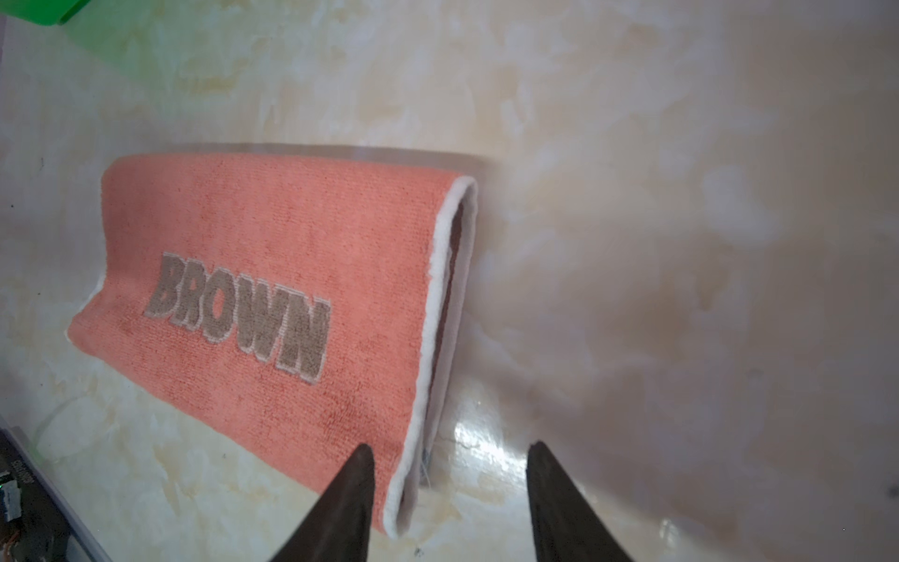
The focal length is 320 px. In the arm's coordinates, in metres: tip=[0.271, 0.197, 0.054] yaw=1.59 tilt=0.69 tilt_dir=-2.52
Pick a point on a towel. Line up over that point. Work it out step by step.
Towel: pixel (276, 303)
Going straight down, the gripper lands at: (483, 418)
Offset right in the picture ≈ -0.102 m
Offset up in the picture ≈ 0.045 m
Picture right, in the arm's axes = (cos(yaw), sin(yaw)) = (cos(1.59), sin(1.59)) = (-0.019, 1.000)
Picture up, in the arm's axes = (-sin(yaw), cos(yaw)) = (-1.000, -0.019)
Move = offset right * picture right + offset up * picture up = -0.102 * (-0.019, 1.000) + 0.045 * (-1.000, -0.019) = (-0.043, -0.103) m
Target = tip + move = (0.271, 0.197) + (-0.043, -0.103) = (0.228, 0.094) m
Length of the move = sqrt((-0.043)^2 + (-0.103)^2) = 0.112 m
Lined up before moving (within 0.02 m)? 0.112 >= 0.02, so no
